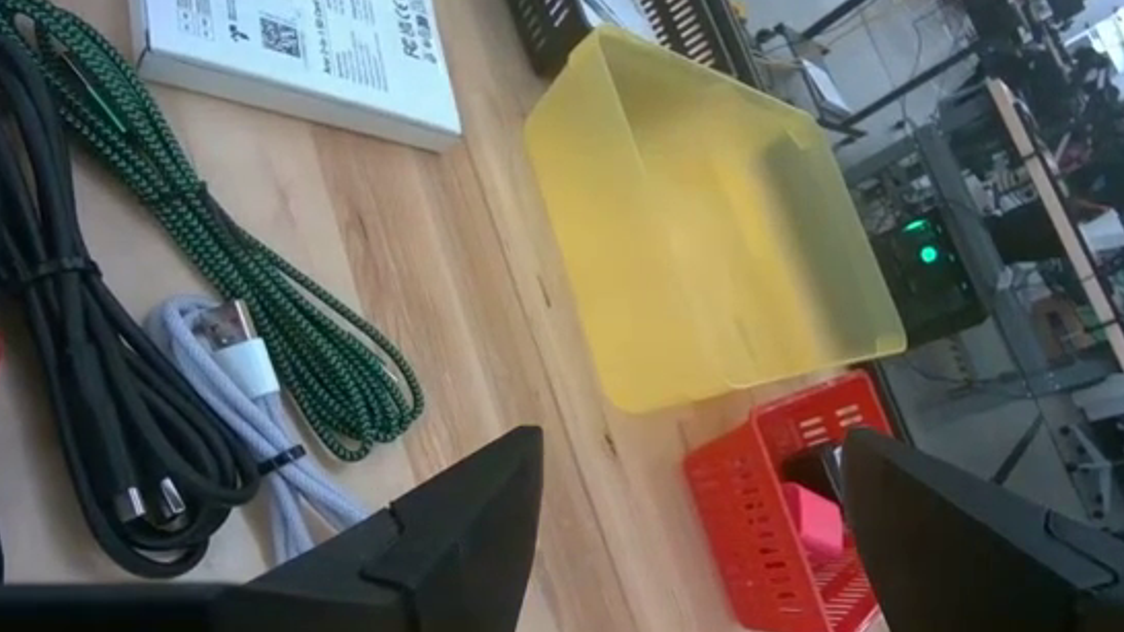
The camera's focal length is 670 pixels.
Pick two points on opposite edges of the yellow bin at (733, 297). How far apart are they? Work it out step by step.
Real size ≈ 21.0 cm
Edges: (655, 47), (759, 381)
Size in pixels = √((759 - 655)² + (381 - 47)²) = 350 px
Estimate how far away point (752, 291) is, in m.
0.468
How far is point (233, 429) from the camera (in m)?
0.183
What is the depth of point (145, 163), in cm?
19.9
